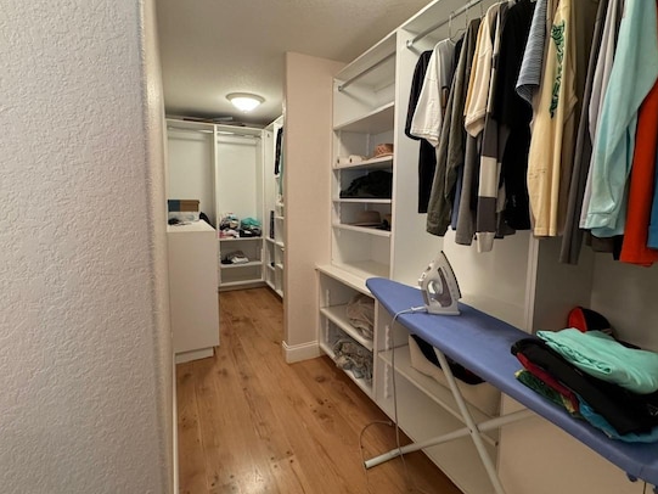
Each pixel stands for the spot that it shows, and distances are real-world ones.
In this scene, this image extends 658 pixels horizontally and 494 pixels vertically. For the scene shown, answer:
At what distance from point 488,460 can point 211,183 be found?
3995mm

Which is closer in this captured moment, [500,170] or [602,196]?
[602,196]

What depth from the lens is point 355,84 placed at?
87.0 inches

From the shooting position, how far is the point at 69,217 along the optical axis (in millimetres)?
620

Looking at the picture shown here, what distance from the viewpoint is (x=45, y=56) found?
564 mm

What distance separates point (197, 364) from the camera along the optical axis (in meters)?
2.35

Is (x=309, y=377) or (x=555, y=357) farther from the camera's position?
(x=309, y=377)

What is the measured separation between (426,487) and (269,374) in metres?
1.21

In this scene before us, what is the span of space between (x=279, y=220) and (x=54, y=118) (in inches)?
116

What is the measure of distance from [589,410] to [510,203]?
61cm

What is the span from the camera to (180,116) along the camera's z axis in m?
3.87

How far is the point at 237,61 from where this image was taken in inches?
89.0

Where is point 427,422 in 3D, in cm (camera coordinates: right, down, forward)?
(51, 91, 163)

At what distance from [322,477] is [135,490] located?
92 centimetres

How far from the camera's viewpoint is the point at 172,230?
7.43ft

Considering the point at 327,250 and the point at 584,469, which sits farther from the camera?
the point at 327,250

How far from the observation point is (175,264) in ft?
7.17

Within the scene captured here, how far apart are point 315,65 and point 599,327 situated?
222cm

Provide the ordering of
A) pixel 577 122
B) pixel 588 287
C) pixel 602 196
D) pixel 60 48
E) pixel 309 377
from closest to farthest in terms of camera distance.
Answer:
pixel 60 48, pixel 602 196, pixel 577 122, pixel 588 287, pixel 309 377

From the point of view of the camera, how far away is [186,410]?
6.09ft

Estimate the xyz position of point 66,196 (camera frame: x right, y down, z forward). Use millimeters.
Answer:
(-534, -105, 612)

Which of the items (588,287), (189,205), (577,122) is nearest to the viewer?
(577,122)

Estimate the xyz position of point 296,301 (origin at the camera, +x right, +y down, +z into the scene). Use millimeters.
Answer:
(-252, 405, 2351)
